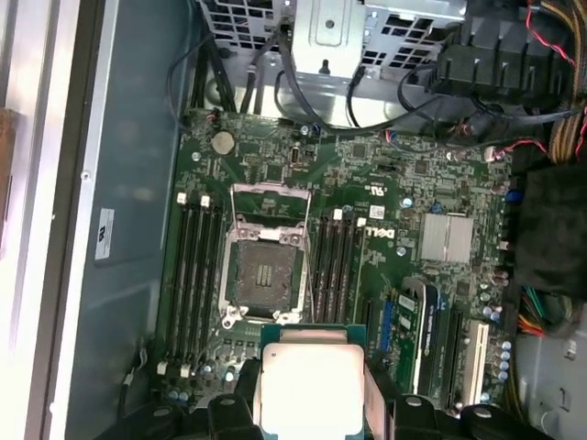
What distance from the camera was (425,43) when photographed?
29.1 centimetres

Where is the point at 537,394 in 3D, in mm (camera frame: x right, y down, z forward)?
(209, 145, 306)

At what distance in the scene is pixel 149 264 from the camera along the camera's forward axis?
0.971 ft

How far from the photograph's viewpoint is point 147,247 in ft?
0.95

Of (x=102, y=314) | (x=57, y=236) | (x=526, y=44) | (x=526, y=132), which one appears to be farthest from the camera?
(x=526, y=132)

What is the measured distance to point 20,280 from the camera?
1.128 ft

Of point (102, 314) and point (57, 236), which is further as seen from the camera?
point (102, 314)

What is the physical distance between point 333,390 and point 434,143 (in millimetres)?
259

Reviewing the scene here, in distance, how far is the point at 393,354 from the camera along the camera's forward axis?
0.30 m

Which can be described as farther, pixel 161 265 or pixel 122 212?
pixel 161 265

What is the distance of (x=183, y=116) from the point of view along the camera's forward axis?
0.32m

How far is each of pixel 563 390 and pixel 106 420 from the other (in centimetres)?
34.3

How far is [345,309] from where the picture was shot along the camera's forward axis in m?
0.33

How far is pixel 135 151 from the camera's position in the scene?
241 millimetres

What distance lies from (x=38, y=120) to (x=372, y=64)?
12.80 inches

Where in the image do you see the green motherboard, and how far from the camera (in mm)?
(394, 183), 332 mm

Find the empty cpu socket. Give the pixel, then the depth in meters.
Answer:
(267,269), 0.327 meters

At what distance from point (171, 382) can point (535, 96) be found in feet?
1.25

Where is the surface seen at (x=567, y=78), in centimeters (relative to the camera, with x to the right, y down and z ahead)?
(20.0, -10.7, 26.2)
